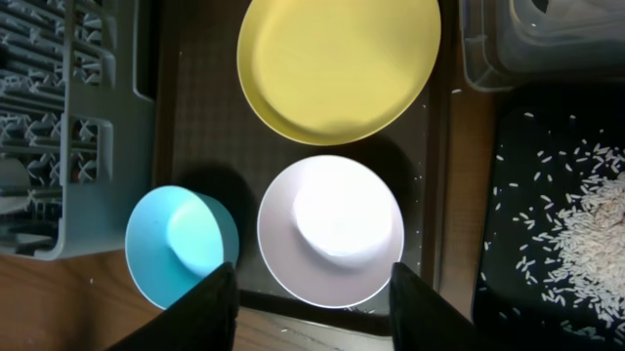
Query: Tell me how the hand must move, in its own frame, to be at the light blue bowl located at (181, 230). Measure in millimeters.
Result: 144 millimeters left, then 132 millimeters down, then 221 millimeters forward.
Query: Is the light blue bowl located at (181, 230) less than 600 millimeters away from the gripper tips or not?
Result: Yes.
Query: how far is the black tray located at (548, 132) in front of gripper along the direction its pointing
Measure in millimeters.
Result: Approximately 159 millimeters.
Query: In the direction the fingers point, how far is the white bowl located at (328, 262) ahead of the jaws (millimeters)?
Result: Approximately 162 millimeters.
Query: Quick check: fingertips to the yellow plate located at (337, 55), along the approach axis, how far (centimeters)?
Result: Approximately 24.2 centimeters.
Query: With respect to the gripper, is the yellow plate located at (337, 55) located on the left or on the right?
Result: Right.
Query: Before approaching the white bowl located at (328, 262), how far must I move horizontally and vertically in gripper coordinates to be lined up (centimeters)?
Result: 1.6 centimeters right, then 12.6 centimeters down.
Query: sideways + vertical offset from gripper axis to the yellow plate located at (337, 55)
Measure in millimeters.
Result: 24 millimeters right, then 50 millimeters up.
